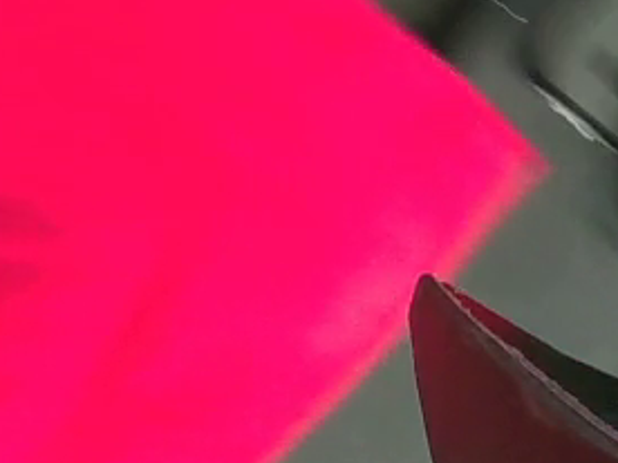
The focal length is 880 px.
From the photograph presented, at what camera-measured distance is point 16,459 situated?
0.640ft

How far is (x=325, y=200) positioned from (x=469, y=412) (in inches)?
2.92

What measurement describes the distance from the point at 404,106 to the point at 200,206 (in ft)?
0.155

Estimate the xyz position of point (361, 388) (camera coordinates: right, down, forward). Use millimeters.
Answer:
(12, 36, 207)

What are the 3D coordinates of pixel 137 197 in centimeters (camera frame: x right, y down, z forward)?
(-3.6, -0.7, 18.2)

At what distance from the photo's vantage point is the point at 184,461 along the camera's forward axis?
202 mm

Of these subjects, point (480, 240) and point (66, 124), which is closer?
point (66, 124)

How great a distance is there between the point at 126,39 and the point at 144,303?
0.057 metres

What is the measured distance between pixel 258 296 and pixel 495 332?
0.261 feet

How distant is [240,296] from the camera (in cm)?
19.2

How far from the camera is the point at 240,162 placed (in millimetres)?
183

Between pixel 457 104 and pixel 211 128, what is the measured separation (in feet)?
0.169

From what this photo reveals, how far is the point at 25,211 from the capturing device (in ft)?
0.584

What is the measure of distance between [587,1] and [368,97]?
0.157 ft

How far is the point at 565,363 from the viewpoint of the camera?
0.111 metres

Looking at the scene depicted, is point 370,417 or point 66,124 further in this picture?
point 370,417

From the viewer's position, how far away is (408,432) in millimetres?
213

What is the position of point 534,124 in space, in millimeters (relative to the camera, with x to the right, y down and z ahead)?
(48, -23, 196)

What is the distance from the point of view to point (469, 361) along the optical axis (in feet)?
0.403

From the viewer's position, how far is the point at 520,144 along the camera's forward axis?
0.192 meters

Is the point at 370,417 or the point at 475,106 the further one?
the point at 370,417
